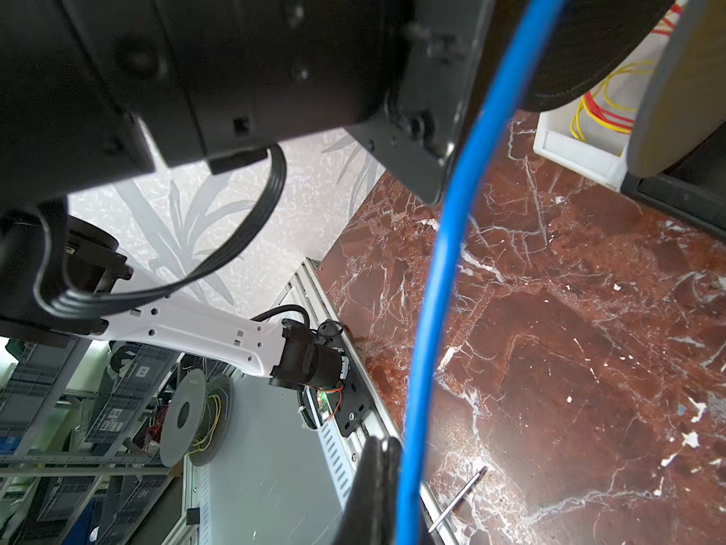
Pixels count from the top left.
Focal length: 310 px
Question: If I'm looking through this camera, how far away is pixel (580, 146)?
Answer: From the viewpoint of this photo, pixel (580, 146) is 329 millimetres away.

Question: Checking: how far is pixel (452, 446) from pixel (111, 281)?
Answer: Straight-line distance, pixel (452, 446) to pixel (111, 281): 379 millimetres.

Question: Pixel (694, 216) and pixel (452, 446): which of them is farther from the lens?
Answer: For pixel (694, 216) versus pixel (452, 446), the deeper object is pixel (452, 446).

